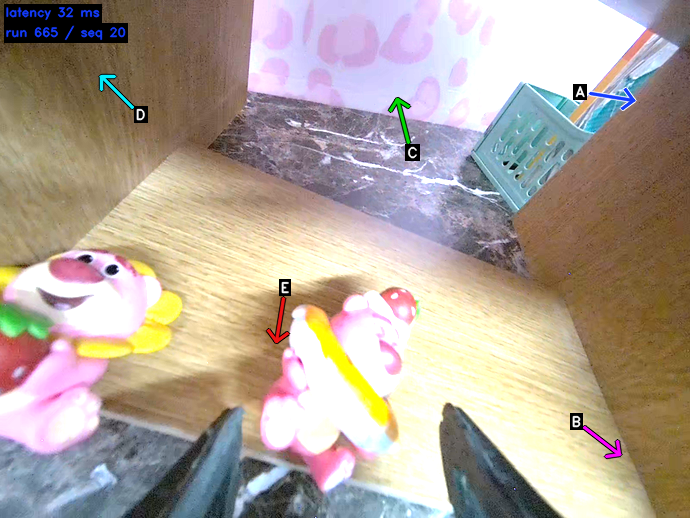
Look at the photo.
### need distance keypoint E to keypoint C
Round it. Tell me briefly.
Taking depth into account, keypoint E and keypoint C are 38 cm apart.

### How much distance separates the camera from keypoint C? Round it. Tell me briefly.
Keypoint C has a depth from the camera of 40 cm.

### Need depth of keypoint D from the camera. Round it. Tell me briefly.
The distance between the lens and keypoint D is 11 cm.

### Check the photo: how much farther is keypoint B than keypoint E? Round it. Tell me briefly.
The extra depth of keypoint B over keypoint E is 3 cm.

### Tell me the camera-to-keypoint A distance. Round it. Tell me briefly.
The estimated depth of keypoint A from the camera is 22 cm.

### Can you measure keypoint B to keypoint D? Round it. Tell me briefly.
A straight line from keypoint B to keypoint D would be 30 cm long.

